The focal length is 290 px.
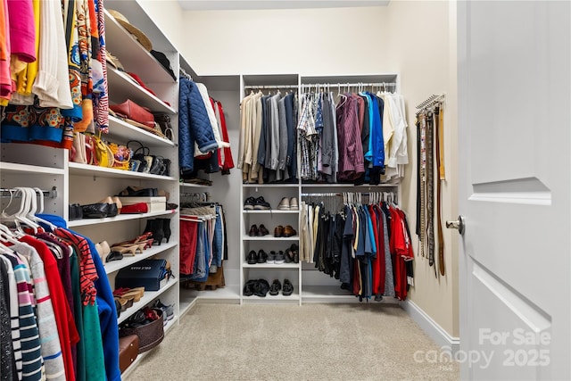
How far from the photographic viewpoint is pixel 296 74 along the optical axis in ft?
9.02

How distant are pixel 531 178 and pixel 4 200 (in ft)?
5.29

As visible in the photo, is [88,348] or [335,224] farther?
[335,224]

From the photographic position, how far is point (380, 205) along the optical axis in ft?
8.59

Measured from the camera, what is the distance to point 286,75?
108 inches

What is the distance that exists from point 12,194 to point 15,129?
230 mm

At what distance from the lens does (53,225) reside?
1036mm

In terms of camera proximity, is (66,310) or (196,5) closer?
(66,310)

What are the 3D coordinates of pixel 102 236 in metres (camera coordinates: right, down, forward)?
(-1.21, 0.31, 1.89)

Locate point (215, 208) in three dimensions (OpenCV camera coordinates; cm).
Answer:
(-68, 17, 277)

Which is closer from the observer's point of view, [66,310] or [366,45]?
[66,310]

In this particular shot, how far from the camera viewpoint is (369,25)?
306 cm

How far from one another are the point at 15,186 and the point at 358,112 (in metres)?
2.34

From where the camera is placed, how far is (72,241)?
1.00 meters

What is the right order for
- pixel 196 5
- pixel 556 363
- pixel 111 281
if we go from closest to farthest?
pixel 556 363
pixel 111 281
pixel 196 5

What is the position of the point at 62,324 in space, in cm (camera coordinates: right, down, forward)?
(-66, 40, 85)

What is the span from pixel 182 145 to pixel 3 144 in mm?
1167

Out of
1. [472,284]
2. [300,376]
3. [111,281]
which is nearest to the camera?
[472,284]

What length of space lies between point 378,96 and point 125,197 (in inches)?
87.4

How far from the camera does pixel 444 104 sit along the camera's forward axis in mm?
1843

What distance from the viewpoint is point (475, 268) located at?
0.82 m

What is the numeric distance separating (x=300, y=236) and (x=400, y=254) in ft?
2.86

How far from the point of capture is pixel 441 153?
73.6 inches
